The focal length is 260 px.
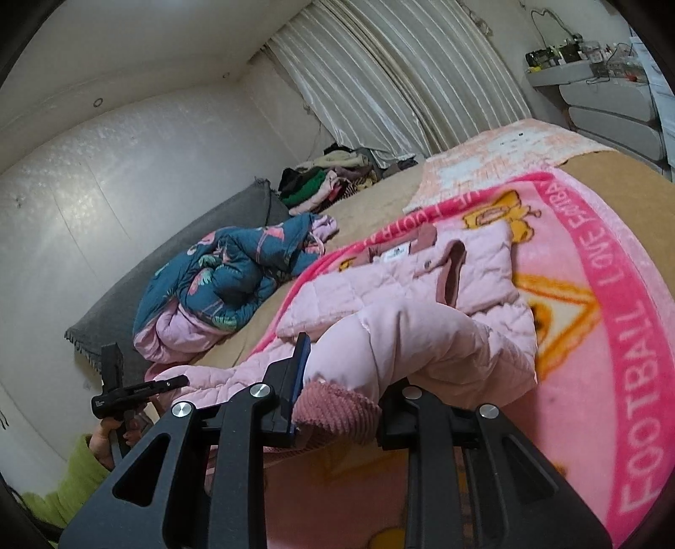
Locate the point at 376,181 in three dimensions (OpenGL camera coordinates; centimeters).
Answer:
(42.7, 100.8, -256.4)

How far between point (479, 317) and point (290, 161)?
3.185m

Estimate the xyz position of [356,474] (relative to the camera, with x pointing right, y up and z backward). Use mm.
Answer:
(24, -232, -240)

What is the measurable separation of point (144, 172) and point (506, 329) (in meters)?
2.459

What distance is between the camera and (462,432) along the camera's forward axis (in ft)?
0.200

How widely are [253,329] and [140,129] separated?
228.1cm

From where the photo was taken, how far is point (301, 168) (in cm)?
247.3

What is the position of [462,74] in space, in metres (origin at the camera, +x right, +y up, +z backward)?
(1.241, 1.994, -1.721)

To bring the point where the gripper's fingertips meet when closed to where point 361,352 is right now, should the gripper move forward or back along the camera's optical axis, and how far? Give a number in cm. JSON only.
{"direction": "back", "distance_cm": 4.8}

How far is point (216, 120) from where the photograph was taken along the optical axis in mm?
2285

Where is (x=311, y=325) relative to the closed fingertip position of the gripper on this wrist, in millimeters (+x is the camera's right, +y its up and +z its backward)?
(-47, -54, -357)

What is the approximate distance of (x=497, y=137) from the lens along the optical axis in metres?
1.041

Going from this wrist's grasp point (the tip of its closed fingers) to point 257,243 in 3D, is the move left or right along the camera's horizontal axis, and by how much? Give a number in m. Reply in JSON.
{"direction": "left", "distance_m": 0.340}

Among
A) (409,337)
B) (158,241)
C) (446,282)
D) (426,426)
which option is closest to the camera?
(426,426)

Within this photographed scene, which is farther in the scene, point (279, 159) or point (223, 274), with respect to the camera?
point (279, 159)

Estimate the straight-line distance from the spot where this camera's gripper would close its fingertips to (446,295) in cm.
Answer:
24.8

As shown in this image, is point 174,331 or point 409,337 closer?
point 409,337

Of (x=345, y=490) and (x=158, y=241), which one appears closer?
(x=345, y=490)

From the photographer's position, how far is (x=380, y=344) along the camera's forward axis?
0.276ft

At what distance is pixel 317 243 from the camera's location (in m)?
1.203

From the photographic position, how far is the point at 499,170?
691mm

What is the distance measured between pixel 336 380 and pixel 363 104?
296.3cm

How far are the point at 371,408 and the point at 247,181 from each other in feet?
8.977

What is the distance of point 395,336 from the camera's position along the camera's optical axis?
87 millimetres

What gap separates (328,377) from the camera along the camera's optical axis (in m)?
0.077

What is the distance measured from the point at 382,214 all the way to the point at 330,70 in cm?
226.6

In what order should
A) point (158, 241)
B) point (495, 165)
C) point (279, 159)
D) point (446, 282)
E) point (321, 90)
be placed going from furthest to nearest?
point (279, 159)
point (321, 90)
point (158, 241)
point (495, 165)
point (446, 282)
